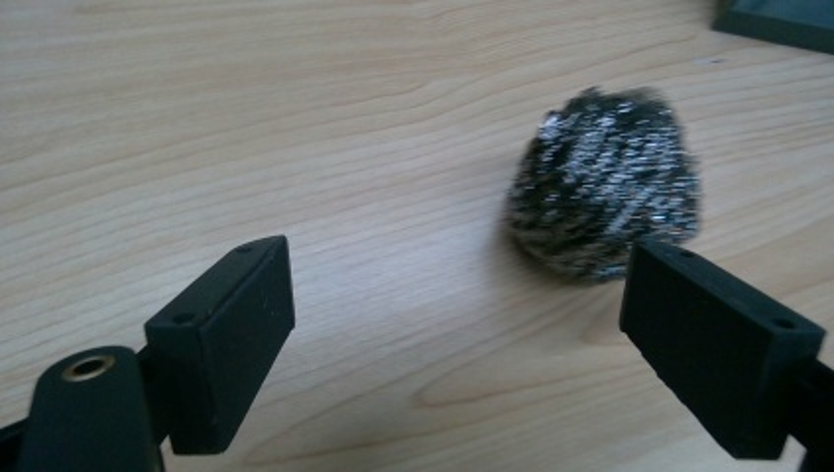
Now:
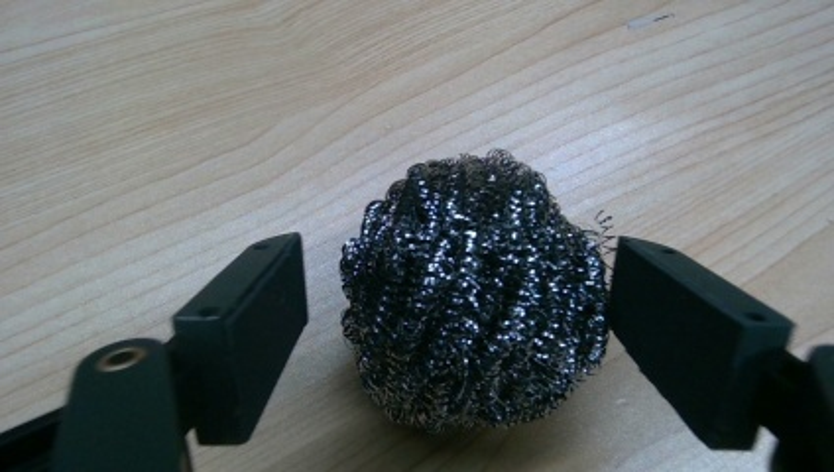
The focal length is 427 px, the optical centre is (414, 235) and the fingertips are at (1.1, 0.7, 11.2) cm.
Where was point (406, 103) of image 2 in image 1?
[528, 85]
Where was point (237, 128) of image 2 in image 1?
[398, 81]
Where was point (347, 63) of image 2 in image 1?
[482, 52]
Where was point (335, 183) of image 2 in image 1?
[475, 128]
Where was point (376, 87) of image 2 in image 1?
[505, 71]
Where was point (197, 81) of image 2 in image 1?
[367, 45]
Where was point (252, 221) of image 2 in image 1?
[411, 143]
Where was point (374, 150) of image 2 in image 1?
[504, 111]
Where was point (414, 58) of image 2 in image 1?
[533, 57]
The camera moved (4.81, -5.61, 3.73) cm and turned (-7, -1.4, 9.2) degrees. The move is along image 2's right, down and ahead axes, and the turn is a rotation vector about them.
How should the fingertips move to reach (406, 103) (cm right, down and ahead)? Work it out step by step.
Same point in image 1: (528, 85)
Lens distortion: small
With the camera's turn undone = (528, 85) rotated by (7, 1.4, -9.2) degrees = (514, 4)
Disparity in x = 514 - 406 = 108 px
Pixels from centre = 514 - 414 = 100 px
Depth = (focal length * move right - pixels from centre * move ahead) / disparity = (427 * 4.81 - 100 * 3.73) / 108 = (2053.87 - 373) / 108 = 1680.87 / 108 = 15.6 cm
Right of the camera = (x - centre x) * depth / focal length = (406 - 414) * 15.6 / 427 = -0.3 cm
Down from the camera = (y - centre y) * depth / focal length = (103 - 235) * 15.6 / 427 = -4.8 cm
Offset = (right, down, depth) - fingertips = (-0.3, -4.8, 15.6) - (1.1, 0.7, 11.2) = (-1.4, -5.5, 4.4) cm
Between the fingers? no
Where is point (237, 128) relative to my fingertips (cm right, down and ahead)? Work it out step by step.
Same point in image 1: (398, 81)
Lens distortion: small
With the camera's turn undone = (398, 81) rotated by (7, 1.4, -9.2) degrees = (378, 24)
Disparity in x = 378 - 237 = 141 px
Pixels from centre = 378 - 414 = -36 px
Depth = (focal length * move right - pixels from centre * move ahead) / disparity = (427 * 4.81 - (-36) * 3.73) / 141 = (2053.87 - (-134.28)) / 141 = 2188.15 / 141 = 15.5 cm
Right of the camera = (x - centre x) * depth / focal length = (237 - 414) * 15.5 / 427 = -6.4 cm
Down from the camera = (y - centre y) * depth / focal length = (128 - 235) * 15.5 / 427 = -3.9 cm
Offset = (right, down, depth) - fingertips = (-6.4, -3.9, 15.5) - (1.1, 0.7, 11.2) = (-7.5, -4.6, 4.3) cm
Between the fingers? no
